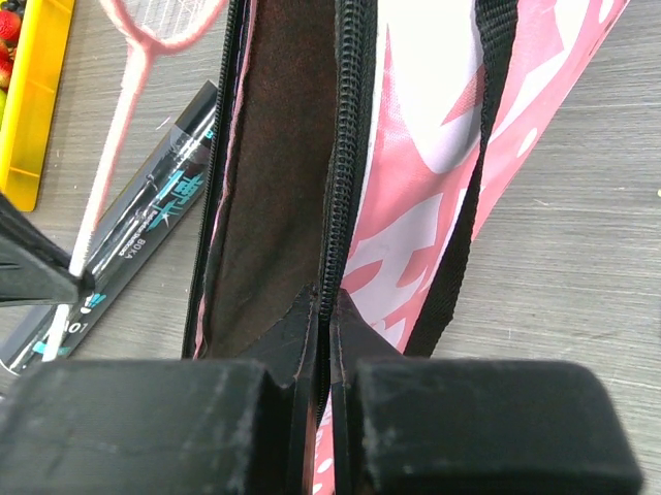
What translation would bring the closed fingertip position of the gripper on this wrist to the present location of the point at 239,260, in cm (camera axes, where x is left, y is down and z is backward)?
(3.9, -1.2, -3.2)

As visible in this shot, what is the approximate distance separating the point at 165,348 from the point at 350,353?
0.424 meters

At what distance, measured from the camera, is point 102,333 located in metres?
0.488

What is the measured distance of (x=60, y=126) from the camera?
1.865 ft

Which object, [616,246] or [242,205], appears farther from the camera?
[616,246]

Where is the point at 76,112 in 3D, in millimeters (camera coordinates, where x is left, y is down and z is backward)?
(358, -188, -561)

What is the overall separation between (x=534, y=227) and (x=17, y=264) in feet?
1.224

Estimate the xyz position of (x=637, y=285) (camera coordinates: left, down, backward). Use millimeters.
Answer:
(-238, 30, -311)

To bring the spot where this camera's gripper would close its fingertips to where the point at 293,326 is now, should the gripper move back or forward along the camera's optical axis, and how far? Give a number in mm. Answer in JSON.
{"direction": "back", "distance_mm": 47}

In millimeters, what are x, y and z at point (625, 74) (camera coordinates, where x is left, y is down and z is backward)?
(-245, -144, -335)

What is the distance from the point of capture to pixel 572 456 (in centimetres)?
3.0

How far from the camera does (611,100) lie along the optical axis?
0.335m

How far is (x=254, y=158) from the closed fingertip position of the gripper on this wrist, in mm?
61

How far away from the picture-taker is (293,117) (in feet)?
0.512

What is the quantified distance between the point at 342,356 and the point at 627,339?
1.063 ft

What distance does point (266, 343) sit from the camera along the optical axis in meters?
0.090

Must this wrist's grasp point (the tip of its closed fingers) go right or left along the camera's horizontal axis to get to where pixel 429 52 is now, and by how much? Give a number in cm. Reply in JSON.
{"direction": "right", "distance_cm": 3.1}

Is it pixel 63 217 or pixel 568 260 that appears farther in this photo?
pixel 63 217

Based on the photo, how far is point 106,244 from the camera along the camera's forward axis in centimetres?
42.7

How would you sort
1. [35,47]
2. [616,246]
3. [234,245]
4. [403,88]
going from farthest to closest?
[35,47]
[616,246]
[234,245]
[403,88]

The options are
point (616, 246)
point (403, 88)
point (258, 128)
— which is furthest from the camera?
point (616, 246)

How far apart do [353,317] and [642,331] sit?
0.307 m

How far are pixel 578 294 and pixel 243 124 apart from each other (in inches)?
11.90

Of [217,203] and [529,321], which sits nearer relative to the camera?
[217,203]

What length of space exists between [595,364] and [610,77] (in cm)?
23.9

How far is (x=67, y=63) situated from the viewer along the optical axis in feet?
1.909

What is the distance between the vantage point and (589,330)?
1.045 ft
